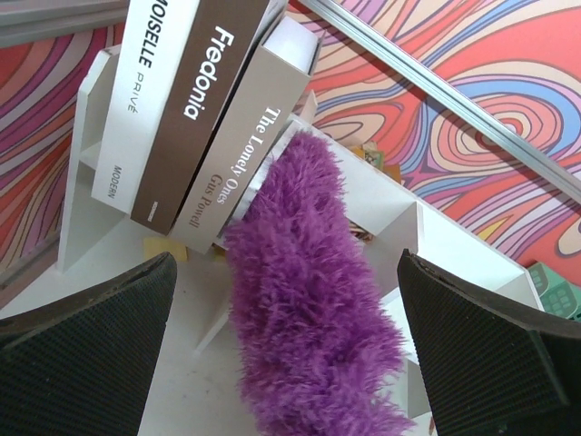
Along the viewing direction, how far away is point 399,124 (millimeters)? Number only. 709
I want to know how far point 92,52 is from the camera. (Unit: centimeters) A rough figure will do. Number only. 44
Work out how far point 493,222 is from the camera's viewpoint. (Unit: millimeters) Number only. 786
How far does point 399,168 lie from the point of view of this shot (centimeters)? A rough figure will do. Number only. 77
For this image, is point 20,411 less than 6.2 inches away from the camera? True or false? true
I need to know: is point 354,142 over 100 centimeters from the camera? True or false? false
